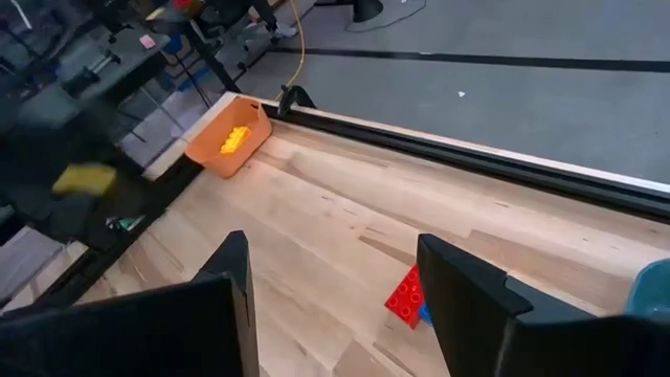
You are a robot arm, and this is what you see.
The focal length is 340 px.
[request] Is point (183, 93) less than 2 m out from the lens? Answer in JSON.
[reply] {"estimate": false}
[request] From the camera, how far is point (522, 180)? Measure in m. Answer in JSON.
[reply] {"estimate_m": 0.38}
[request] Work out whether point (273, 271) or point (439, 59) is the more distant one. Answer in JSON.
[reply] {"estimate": "point (439, 59)"}
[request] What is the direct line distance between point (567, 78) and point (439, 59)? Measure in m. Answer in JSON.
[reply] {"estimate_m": 0.74}
